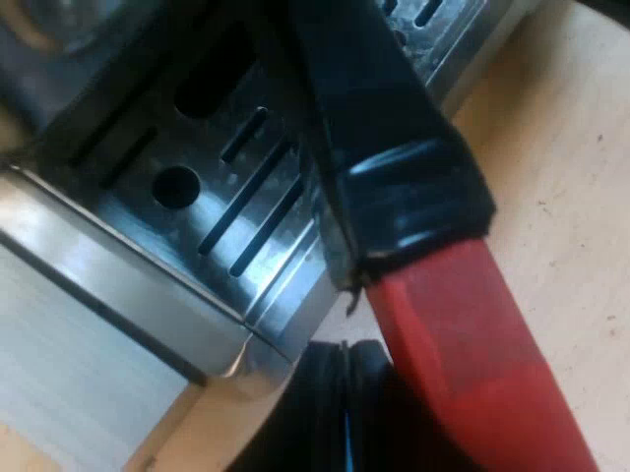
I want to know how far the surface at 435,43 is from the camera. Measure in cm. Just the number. 26.4
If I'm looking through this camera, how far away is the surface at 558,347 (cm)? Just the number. 29.1
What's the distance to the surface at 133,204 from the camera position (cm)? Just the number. 23.5
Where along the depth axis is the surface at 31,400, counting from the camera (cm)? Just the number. 21.9
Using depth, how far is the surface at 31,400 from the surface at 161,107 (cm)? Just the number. 12.3
